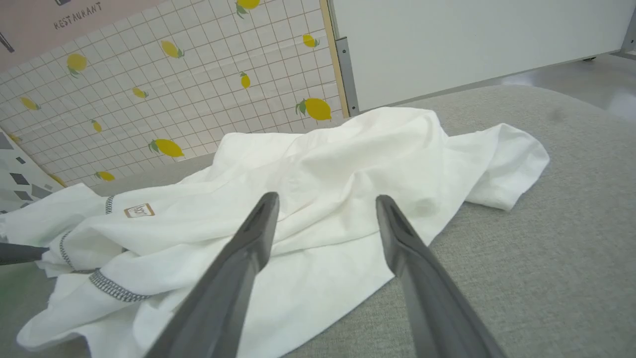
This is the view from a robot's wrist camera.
[request] What's the depth of the lemon-patterned tiled wall @ 174,74 in this frame?
[reply] 779 millimeters
[request] Which is nearer to us in this shot, the spot at pixel 528,20 or the spot at pixel 385,318?
[reply] the spot at pixel 385,318
[request] Compare the depth of the spot at pixel 227,80 and the spot at pixel 438,309. Which is farther?
[reply] the spot at pixel 227,80
